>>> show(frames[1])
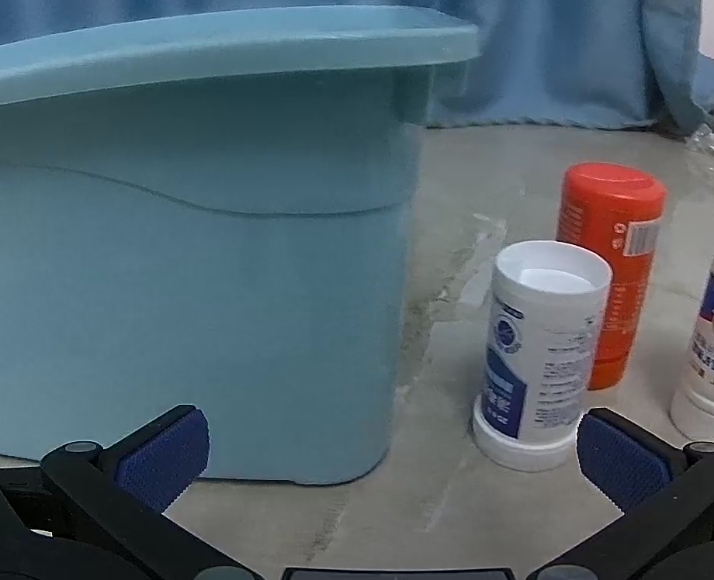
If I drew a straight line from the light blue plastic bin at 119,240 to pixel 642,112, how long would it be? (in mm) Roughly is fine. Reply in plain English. Around 811mm.
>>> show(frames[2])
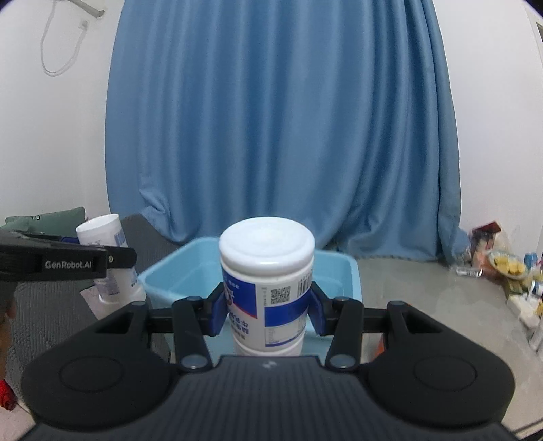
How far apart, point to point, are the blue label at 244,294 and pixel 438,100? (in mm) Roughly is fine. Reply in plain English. Approximately 926mm.
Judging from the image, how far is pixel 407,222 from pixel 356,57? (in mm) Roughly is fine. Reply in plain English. Estimated: 616mm.
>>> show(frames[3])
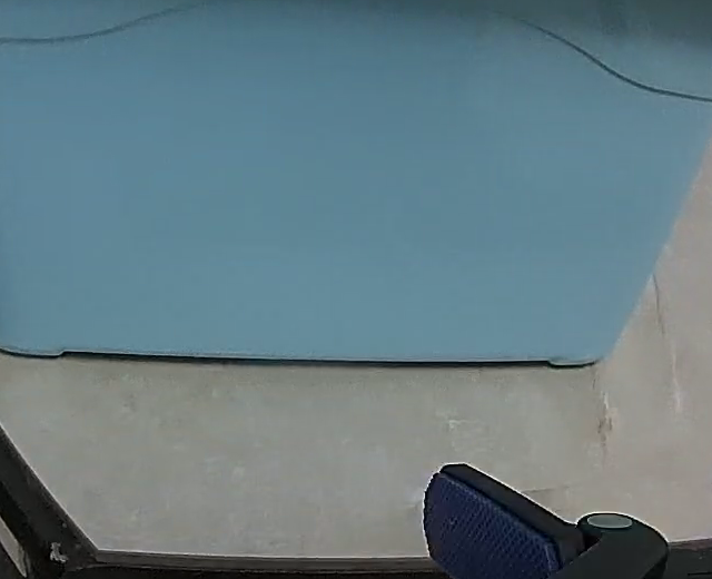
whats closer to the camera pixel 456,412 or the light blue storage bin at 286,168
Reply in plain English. Closer: the light blue storage bin at 286,168
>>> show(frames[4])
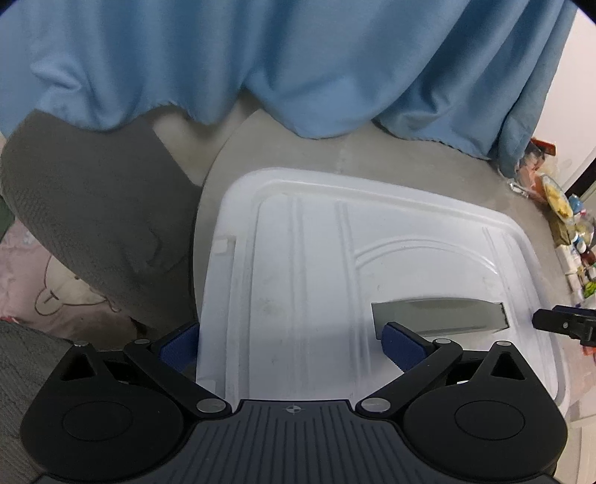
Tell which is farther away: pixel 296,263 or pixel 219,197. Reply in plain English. Pixel 219,197 lies farther out.
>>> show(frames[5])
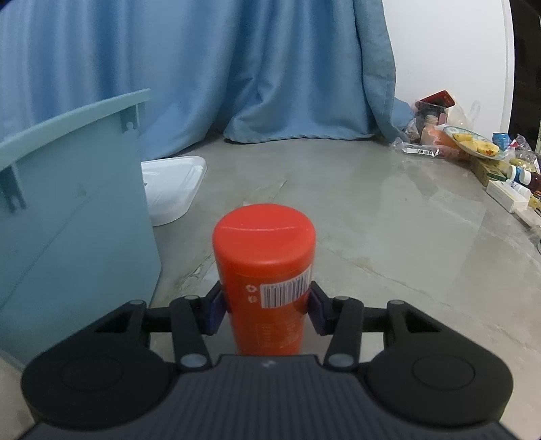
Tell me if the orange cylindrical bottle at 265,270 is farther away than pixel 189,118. no
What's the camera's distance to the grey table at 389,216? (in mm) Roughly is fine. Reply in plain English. That's 318mm.
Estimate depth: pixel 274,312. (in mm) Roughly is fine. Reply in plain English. The depth is 105mm.
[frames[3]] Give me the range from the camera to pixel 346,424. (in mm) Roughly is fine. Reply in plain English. 291mm from the camera.
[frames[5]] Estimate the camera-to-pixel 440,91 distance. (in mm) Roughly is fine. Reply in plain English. It's 570mm away.
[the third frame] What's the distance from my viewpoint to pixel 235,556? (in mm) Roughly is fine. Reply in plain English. I'd say 235mm.
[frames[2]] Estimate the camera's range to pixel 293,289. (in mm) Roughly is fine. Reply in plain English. Its depth is about 103mm.
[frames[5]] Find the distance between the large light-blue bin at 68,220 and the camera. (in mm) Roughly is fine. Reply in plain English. I'd say 95mm.
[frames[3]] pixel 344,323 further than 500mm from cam no
